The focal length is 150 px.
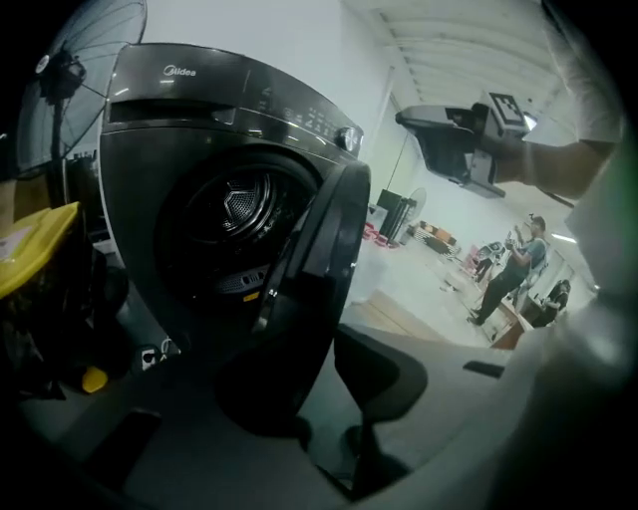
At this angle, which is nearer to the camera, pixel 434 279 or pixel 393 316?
pixel 393 316

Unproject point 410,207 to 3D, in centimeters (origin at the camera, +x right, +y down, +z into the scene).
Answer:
(221.1, -109.4, 326.6)

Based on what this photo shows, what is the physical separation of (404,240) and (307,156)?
182.04 inches

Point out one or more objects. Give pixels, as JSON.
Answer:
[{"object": "door", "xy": [319, 259]}, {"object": "standing fan", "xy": [69, 91]}]

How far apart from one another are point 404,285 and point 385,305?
35.16 inches

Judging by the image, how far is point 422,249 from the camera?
4.222 m

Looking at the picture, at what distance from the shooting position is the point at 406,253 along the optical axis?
3.353 m

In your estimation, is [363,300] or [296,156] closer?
[296,156]

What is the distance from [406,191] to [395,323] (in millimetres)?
5415

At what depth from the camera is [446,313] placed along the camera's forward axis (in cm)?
164.7

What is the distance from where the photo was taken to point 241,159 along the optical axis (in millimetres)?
218

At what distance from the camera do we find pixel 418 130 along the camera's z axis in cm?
17.9

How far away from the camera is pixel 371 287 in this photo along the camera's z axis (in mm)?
942

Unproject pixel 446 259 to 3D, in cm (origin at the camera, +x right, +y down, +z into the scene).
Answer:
(409.6, 22.8, 402.9)

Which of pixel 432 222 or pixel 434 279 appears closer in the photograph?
pixel 434 279

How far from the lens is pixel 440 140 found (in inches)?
6.67

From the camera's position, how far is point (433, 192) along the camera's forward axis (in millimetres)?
4758

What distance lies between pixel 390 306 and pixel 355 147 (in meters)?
1.409
